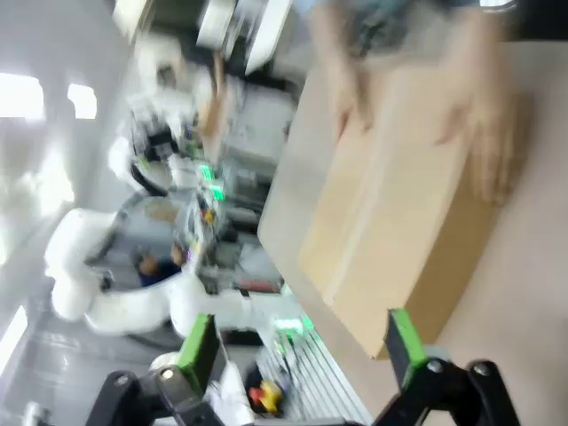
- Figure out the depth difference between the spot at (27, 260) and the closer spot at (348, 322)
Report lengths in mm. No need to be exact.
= 2178
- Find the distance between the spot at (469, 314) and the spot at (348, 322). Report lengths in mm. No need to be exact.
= 155
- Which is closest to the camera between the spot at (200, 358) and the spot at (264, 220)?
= spot at (200, 358)
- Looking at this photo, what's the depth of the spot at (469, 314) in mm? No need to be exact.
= 334
